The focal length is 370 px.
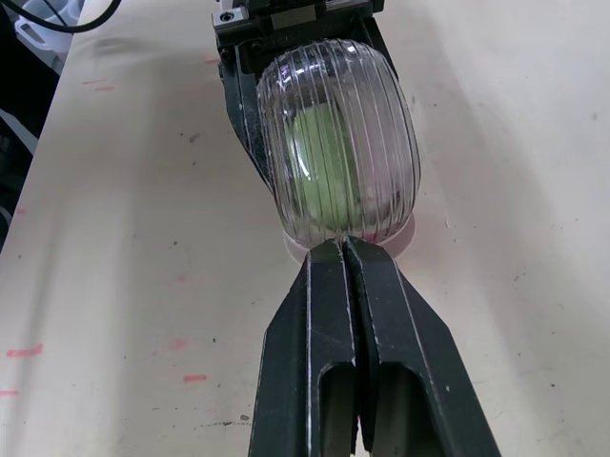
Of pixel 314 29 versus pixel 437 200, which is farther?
pixel 437 200

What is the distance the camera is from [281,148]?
0.115 m

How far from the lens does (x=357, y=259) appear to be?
0.083 m

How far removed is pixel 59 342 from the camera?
0.196 meters

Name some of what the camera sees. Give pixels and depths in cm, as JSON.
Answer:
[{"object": "green soap", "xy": [318, 157], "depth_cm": 11.1}]

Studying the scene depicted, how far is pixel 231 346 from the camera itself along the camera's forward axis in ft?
0.594

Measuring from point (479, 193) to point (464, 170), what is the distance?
0.016m

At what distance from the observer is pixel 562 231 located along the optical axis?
0.181m

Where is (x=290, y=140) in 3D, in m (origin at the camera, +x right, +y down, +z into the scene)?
(-0.005, -0.027, 0.113)

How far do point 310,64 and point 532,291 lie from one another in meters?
0.141

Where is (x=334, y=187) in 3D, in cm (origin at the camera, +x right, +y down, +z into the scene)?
(0.8, -1.3, 11.1)

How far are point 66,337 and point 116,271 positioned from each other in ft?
0.136

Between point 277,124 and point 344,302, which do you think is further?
point 277,124

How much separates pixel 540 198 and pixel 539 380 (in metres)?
0.090

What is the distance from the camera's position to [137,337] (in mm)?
190

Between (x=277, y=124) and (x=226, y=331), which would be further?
(x=226, y=331)

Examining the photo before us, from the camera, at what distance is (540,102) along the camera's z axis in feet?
0.715

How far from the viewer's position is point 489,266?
0.178 m
